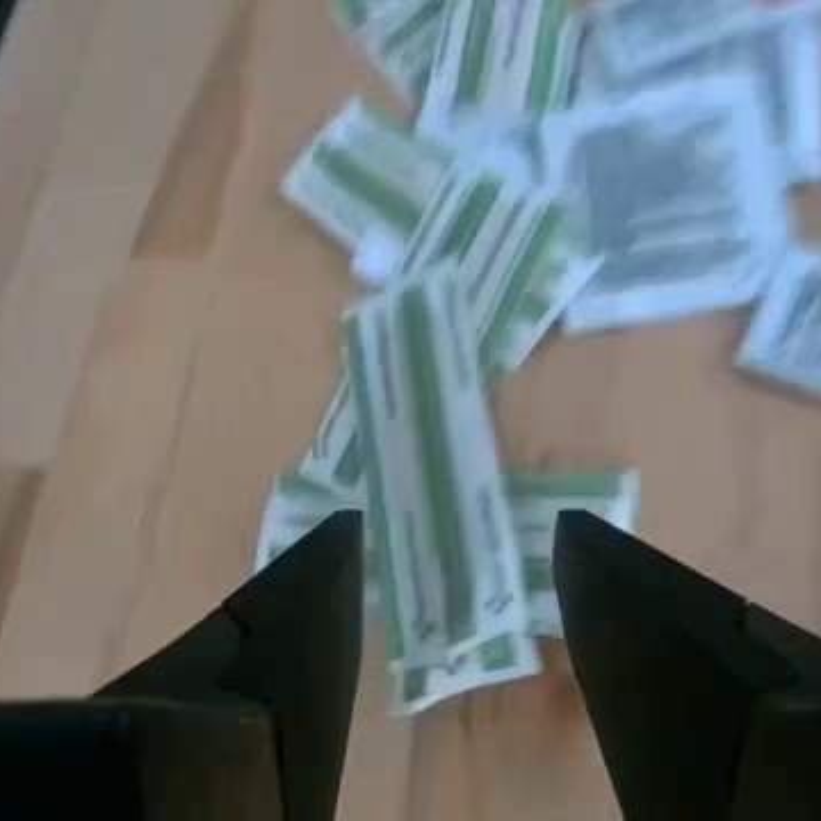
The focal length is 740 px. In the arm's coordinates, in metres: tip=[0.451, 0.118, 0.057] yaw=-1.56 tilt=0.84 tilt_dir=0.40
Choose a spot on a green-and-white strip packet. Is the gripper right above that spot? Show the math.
Green-and-white strip packet: pixel (448, 566)
Going straight down, the gripper lands at: (548, 594)
Error right in the image ≈ -0.022 m
Error up in the image ≈ 0.006 m
Image right, in the arm's axes = (cos(yaw), sin(yaw)) = (cos(-1.56), sin(-1.56)) = (0.011, -1.000)
Image up, in the arm's axes = (-sin(yaw), cos(yaw)) = (1.000, 0.011)
Move = error right × image right + error up × image up = -0.022 × (0.011, -1.000) + 0.006 × (1.000, 0.011) = (0.006, 0.022) m
Target = tip + move = (0.451, 0.118) + (0.006, 0.022) = (0.457, 0.140) m
Length of the move = √(0.006² + 0.022²) = 0.023 m
Lined up (within 0.02 m)? 0.023 ≥ 0.02, so no
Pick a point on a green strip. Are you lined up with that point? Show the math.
Green strip: pixel (434, 445)
Going straight down, the gripper lands at: (548, 594)
Error right in the image ≈ -0.024 m
Error up in the image ≈ 0.035 m
Image right, in the arm's axes = (cos(yaw), sin(yaw)) = (cos(-1.56), sin(-1.56)) = (0.011, -1.000)
Image up, in the arm's axes = (-sin(yaw), cos(yaw)) = (1.000, 0.011)
Move = error right × image right + error up × image up = -0.024 × (0.011, -1.000) + 0.035 × (1.000, 0.011) = (0.035, 0.024) m
Target = tip + move = (0.451, 0.118) + (0.035, 0.024) = (0.486, 0.142) m
Length of the move = √(0.035² + 0.024²) = 0.042 m
Lined up (within 0.02 m)? 0.042 ≥ 0.02, so no
